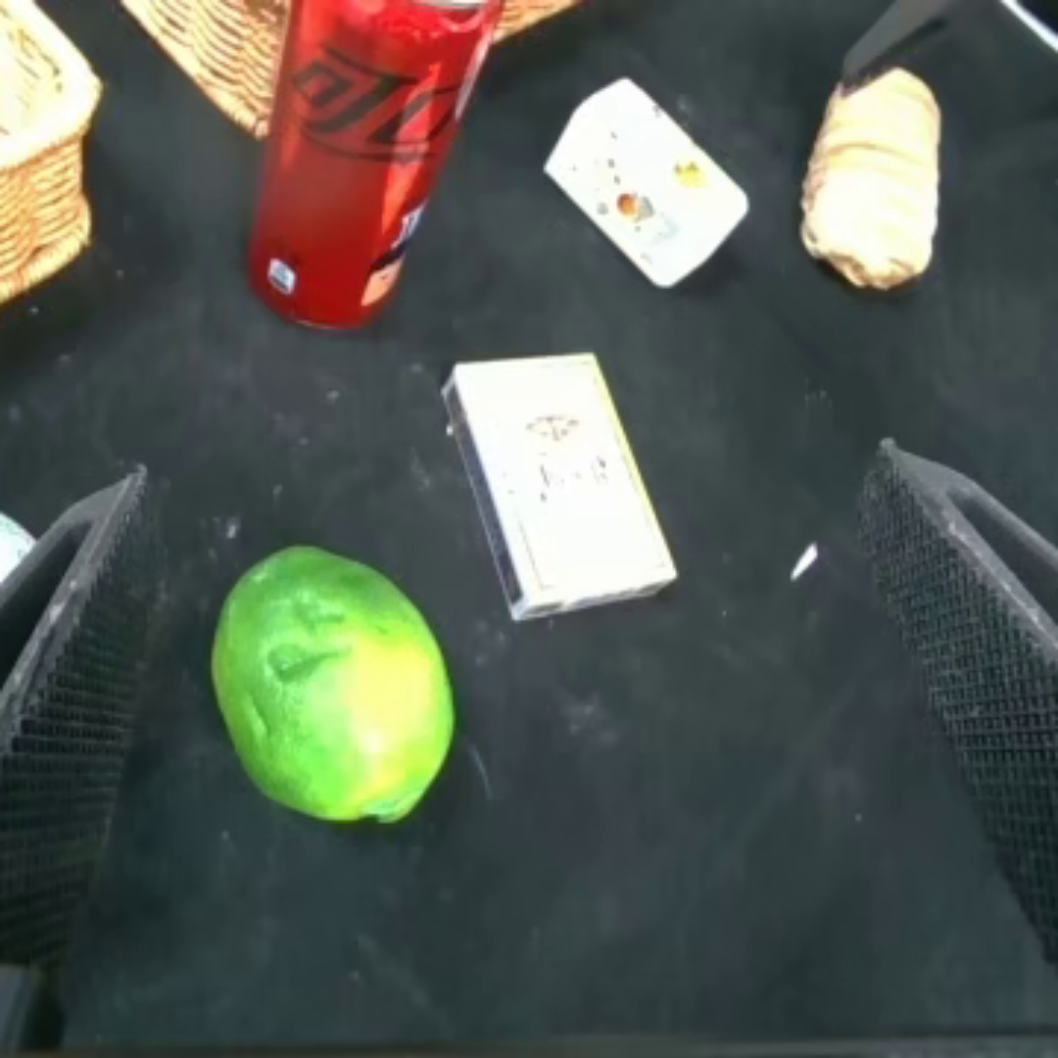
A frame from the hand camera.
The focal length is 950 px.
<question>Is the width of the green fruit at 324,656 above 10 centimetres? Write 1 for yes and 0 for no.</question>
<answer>0</answer>
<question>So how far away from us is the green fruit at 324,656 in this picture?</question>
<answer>9.9 inches</answer>
